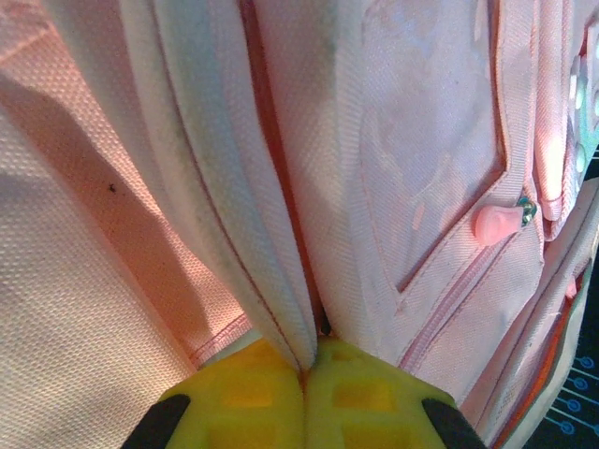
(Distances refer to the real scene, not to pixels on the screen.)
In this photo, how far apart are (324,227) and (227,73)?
0.040 metres

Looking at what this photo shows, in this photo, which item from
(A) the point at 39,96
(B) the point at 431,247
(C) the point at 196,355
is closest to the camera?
(A) the point at 39,96

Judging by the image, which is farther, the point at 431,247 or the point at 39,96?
the point at 431,247

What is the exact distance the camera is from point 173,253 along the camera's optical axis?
81 millimetres

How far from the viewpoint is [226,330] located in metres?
0.092

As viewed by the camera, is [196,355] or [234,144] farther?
[196,355]

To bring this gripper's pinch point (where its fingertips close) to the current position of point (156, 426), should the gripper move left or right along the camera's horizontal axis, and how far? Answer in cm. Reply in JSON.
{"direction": "left", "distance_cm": 2.3}

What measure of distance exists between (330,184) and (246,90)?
0.027 m

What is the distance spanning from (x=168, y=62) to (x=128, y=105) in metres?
0.012

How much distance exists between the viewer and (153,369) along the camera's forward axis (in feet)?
0.266

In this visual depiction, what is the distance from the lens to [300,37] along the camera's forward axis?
7.3 centimetres

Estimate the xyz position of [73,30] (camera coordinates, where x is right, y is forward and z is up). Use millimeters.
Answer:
(-38, 60, 32)

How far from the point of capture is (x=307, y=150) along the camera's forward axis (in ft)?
0.262

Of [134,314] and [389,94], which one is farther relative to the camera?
[389,94]

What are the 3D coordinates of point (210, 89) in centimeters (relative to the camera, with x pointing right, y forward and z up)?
(-1.6, 6.3, 2.3)

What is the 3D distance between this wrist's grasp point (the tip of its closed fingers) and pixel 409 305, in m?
0.061

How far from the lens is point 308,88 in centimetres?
7.6

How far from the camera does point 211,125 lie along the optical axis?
6.4 centimetres

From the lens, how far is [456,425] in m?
0.055

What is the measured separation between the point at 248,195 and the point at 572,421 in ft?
2.409

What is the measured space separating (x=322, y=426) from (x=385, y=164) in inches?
3.33

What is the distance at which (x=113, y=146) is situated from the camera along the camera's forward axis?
0.229ft

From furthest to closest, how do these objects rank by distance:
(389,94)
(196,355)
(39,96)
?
(389,94)
(196,355)
(39,96)

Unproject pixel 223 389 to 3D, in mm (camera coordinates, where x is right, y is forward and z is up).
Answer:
(-14, 66, -30)

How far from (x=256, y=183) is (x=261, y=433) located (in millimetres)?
44

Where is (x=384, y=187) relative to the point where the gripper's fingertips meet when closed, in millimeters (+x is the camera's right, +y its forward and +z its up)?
(27, 26, 46)

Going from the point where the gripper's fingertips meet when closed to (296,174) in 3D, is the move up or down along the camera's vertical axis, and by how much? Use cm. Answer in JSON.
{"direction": "up", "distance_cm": 4.5}
